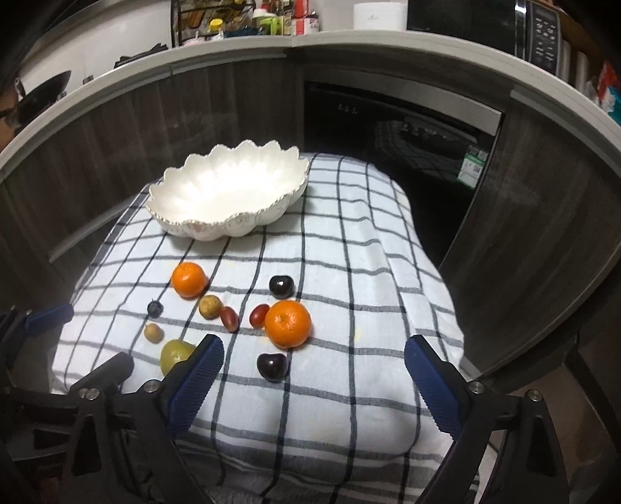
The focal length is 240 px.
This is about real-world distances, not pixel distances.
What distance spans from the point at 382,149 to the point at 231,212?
0.405 meters

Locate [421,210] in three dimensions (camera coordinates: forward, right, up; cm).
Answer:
(53.3, 26.5, 13.9)

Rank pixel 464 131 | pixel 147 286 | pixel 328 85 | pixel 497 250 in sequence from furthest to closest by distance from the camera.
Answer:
1. pixel 328 85
2. pixel 497 250
3. pixel 464 131
4. pixel 147 286

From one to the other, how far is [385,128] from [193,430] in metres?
0.653

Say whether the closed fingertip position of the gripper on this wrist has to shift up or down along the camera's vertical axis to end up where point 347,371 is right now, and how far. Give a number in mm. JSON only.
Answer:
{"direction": "down", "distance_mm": 64}

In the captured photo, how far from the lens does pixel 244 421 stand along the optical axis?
17.8 cm

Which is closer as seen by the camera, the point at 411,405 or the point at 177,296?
the point at 411,405

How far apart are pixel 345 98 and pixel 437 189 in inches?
13.55

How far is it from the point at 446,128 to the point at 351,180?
0.234 metres

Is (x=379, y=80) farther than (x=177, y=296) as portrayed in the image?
Yes

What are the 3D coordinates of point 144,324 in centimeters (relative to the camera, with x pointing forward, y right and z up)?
(23.7, -20.9, -7.1)

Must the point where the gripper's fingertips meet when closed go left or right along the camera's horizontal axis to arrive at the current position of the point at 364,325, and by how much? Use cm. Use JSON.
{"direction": "right", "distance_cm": 5.3}

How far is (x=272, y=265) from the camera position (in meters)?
0.309

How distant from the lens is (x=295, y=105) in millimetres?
679

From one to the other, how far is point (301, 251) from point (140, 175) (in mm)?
574

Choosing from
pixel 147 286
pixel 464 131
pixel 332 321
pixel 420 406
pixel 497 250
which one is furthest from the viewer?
pixel 497 250

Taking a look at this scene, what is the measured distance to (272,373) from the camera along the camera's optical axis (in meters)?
0.198

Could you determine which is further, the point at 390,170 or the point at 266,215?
the point at 390,170

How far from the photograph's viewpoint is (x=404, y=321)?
22.8 cm

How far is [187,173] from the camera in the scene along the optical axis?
410mm

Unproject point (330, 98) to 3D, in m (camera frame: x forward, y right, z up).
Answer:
(0.562, 0.049, 0.484)

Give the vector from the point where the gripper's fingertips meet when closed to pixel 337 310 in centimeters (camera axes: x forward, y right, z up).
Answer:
(13.2, 2.6, -1.2)

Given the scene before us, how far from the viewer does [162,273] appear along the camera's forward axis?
0.295 m

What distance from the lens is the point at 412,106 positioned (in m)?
0.398

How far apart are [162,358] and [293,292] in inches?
6.43

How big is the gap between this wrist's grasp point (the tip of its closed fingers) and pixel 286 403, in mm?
111

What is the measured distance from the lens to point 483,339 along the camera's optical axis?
1.680 feet
